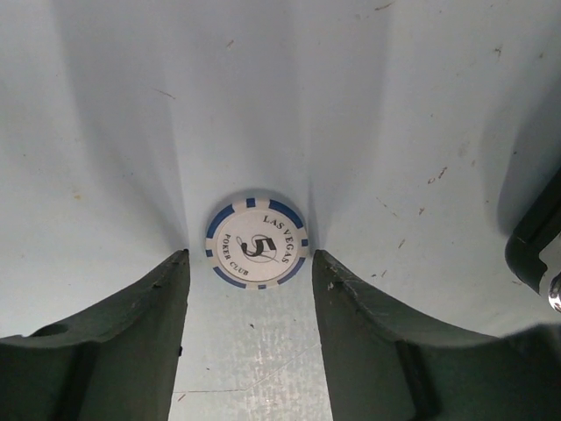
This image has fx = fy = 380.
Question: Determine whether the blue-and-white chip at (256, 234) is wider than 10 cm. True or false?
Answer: False

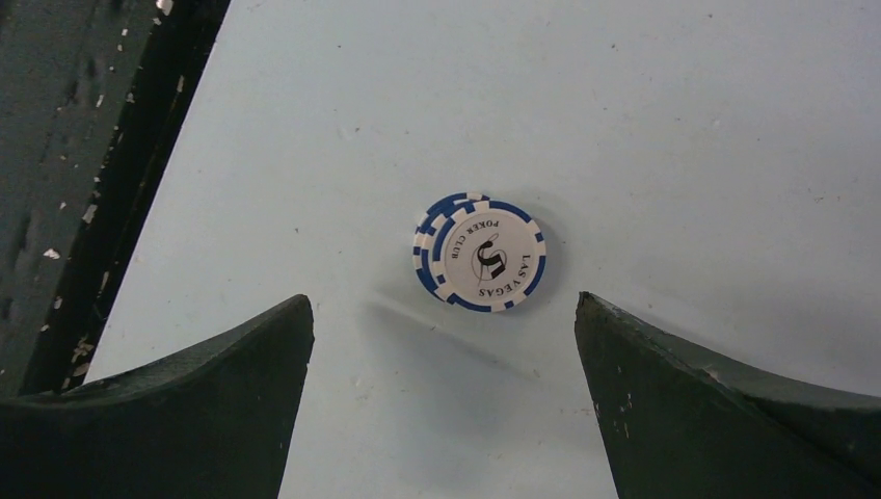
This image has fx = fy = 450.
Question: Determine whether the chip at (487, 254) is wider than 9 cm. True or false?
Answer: False

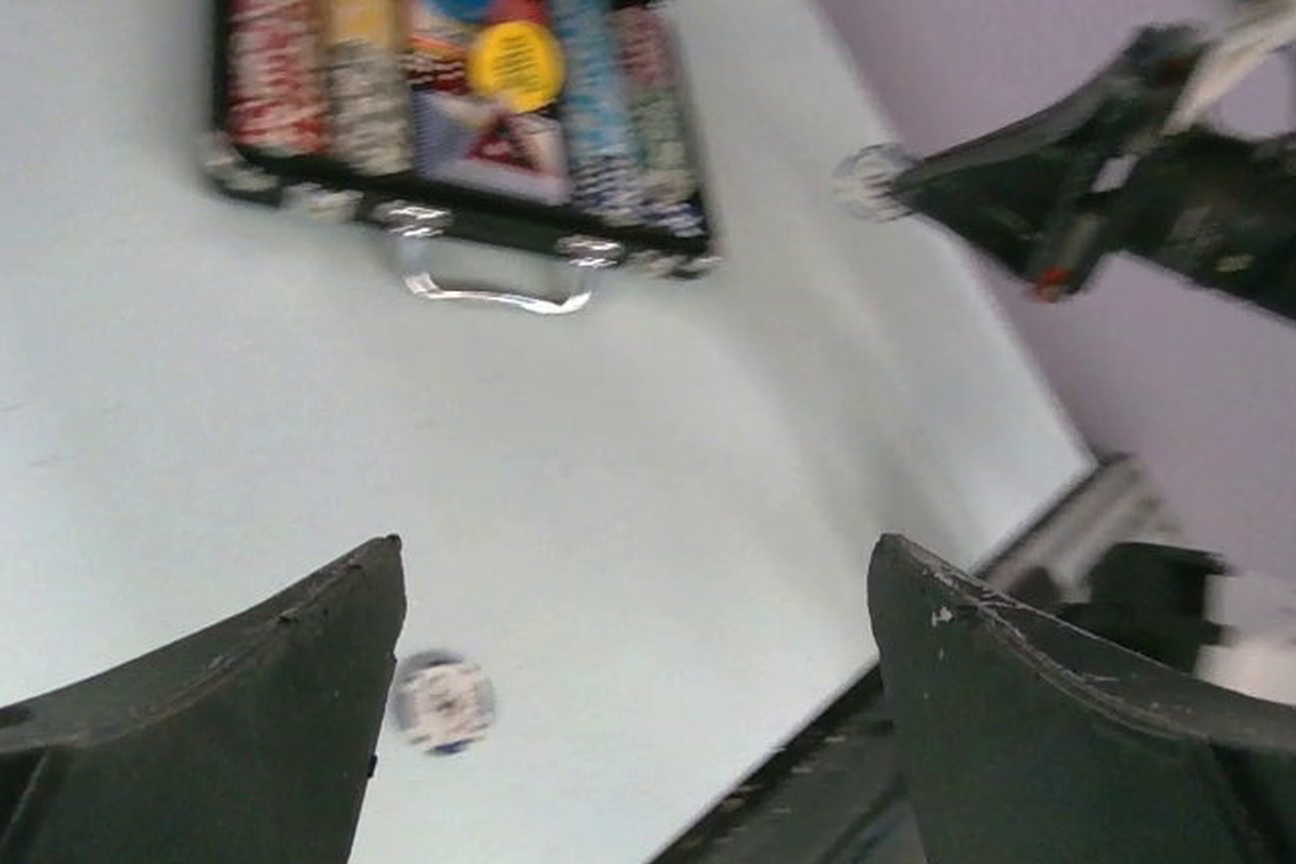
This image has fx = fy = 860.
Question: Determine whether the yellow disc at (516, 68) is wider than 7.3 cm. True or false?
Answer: False

